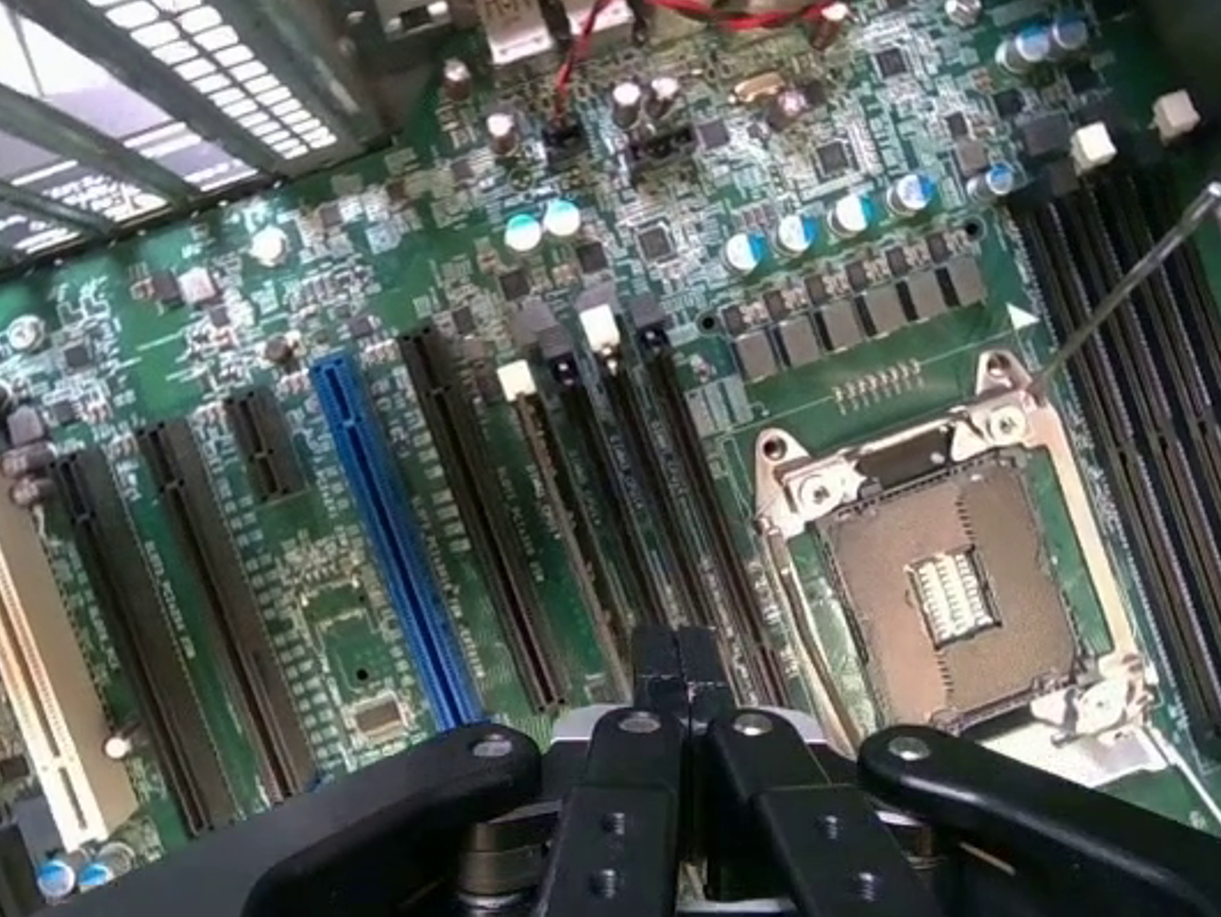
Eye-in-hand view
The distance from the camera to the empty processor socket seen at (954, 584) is 212 mm.
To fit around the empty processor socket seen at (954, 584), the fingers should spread 47 mm.
